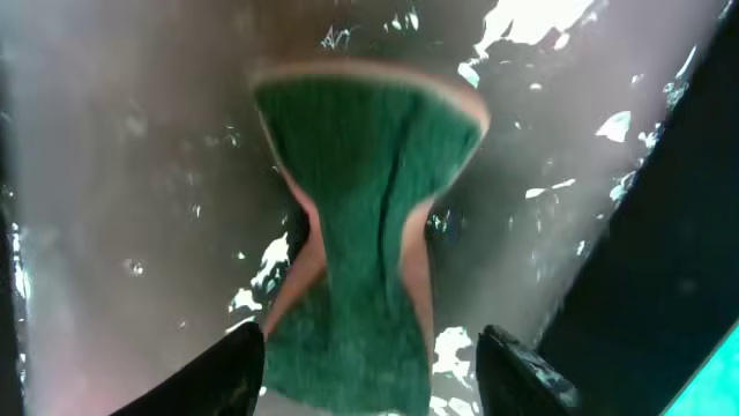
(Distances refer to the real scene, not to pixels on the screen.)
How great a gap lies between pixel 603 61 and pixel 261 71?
0.09 meters

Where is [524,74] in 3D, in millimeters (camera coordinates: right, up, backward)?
(39, 34, -95)

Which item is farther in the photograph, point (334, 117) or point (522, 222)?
point (522, 222)

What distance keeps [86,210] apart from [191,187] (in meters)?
0.03

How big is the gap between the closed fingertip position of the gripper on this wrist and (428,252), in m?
0.03

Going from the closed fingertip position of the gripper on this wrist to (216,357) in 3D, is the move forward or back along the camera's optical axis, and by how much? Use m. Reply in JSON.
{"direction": "back", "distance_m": 0.023}

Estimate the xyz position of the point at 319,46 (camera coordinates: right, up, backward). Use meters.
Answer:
(-0.013, 0.041, -0.094)

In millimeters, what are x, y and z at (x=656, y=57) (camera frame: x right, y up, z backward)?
(71, 38, -93)

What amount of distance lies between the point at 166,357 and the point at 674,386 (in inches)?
5.90

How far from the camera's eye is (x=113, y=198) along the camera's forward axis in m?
0.11

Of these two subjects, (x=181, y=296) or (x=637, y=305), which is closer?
(x=637, y=305)

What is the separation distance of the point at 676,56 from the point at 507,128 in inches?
1.72

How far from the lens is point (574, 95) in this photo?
97 mm

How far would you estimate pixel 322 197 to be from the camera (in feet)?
0.29

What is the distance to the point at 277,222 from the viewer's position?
111 mm

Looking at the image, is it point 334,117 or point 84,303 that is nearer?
point 334,117

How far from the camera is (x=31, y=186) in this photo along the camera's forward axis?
0.11 meters

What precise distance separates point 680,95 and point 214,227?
5.23 inches

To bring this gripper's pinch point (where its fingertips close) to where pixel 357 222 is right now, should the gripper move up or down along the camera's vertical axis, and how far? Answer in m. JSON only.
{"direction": "up", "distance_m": 0.031}

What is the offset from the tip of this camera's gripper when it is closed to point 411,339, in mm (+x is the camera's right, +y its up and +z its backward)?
(11, 0, -1)

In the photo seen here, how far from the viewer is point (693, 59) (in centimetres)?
9.3

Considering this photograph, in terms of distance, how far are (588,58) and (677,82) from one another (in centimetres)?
2.4

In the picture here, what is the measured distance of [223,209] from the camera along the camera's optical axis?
110 millimetres

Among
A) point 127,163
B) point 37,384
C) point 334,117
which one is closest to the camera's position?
point 334,117

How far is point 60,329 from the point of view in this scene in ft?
0.42

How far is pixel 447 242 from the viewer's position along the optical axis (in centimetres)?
11.3

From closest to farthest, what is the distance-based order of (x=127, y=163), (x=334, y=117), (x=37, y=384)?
(x=334, y=117) → (x=127, y=163) → (x=37, y=384)
